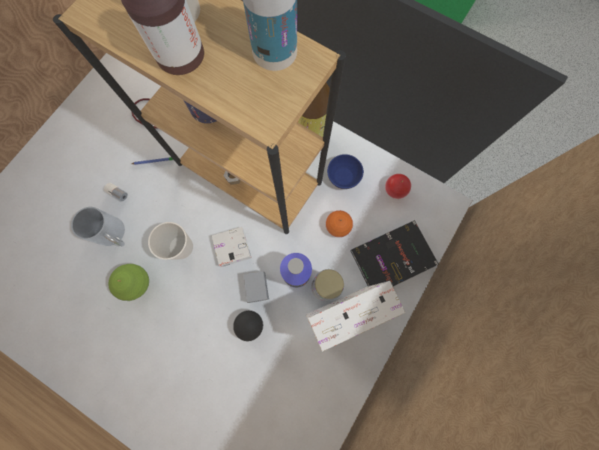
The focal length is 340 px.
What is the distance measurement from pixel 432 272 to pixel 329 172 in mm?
348

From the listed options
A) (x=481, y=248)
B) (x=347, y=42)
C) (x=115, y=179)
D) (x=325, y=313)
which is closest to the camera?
(x=325, y=313)

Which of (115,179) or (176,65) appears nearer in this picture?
(176,65)

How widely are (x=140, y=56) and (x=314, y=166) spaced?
519 mm

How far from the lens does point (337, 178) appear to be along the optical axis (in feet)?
2.845

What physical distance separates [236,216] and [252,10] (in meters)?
0.557

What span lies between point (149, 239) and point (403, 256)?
583mm

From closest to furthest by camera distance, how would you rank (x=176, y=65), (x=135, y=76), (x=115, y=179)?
(x=176, y=65) < (x=115, y=179) < (x=135, y=76)

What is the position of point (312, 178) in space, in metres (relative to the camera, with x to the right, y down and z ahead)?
(0.033, -0.118, 0.855)

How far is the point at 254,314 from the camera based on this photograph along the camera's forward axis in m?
0.746

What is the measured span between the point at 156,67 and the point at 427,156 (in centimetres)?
109.2

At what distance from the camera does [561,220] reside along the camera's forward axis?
48.6cm

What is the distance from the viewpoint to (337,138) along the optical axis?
0.897 metres

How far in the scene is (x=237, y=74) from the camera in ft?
1.363

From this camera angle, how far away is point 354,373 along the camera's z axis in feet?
2.514

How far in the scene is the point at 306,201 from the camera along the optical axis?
85.5 cm

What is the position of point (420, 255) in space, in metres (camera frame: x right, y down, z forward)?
(0.288, 0.072, 0.810)

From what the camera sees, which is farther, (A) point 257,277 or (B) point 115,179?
(B) point 115,179

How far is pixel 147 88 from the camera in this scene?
0.930 meters

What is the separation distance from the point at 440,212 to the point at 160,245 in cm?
68.3

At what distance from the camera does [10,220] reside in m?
0.845

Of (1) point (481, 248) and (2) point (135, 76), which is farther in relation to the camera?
(2) point (135, 76)

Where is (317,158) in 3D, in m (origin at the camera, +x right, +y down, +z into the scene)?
(0.046, -0.173, 0.884)
